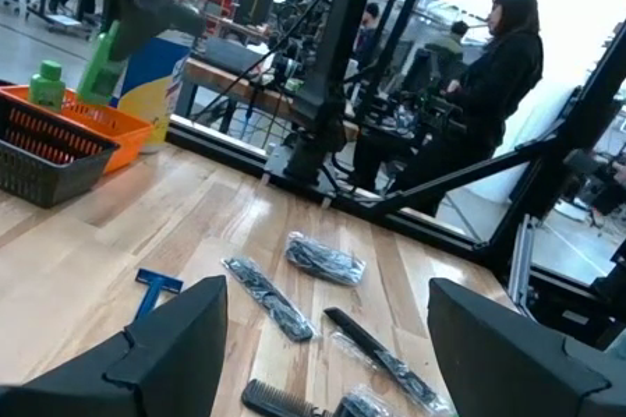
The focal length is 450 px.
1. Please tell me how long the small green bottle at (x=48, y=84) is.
The longest visible dimension of the small green bottle at (x=48, y=84) is 0.053 metres.
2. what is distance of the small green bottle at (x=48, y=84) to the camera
Looking through the camera, the small green bottle at (x=48, y=84) is about 0.520 metres away.
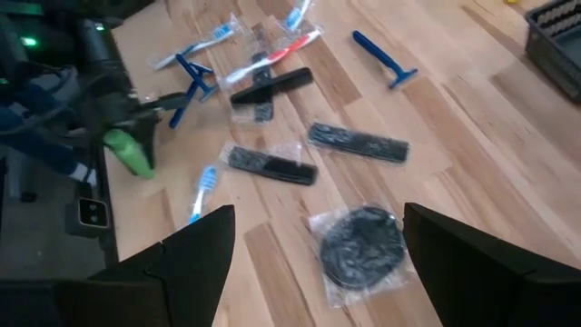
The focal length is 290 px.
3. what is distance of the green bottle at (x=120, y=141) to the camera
Looking through the camera, the green bottle at (x=120, y=141) is about 0.379 metres away.
